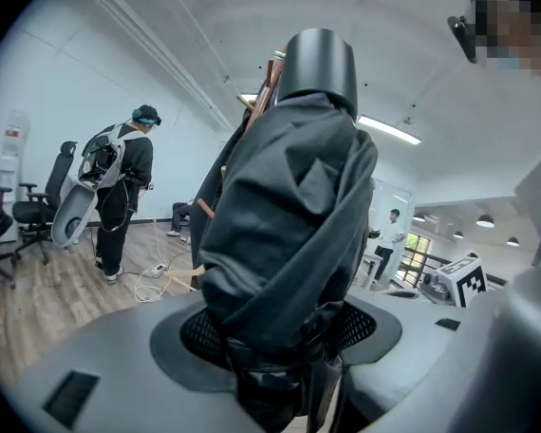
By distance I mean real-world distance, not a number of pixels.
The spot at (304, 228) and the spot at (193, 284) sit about 630mm from each other.
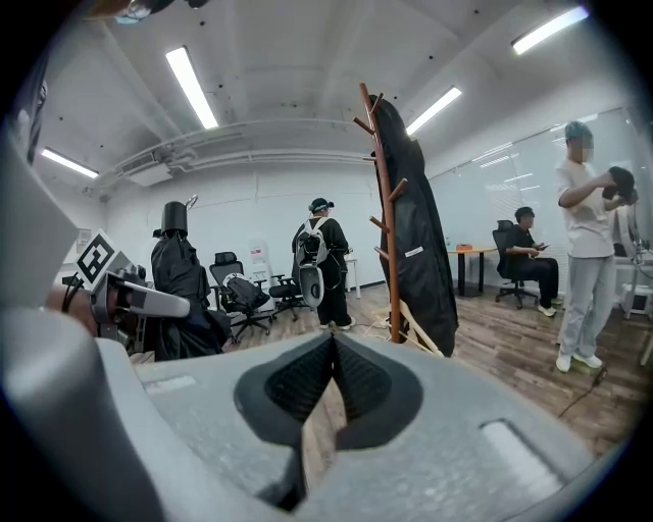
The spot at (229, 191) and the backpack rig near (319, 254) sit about 2565mm from each other.
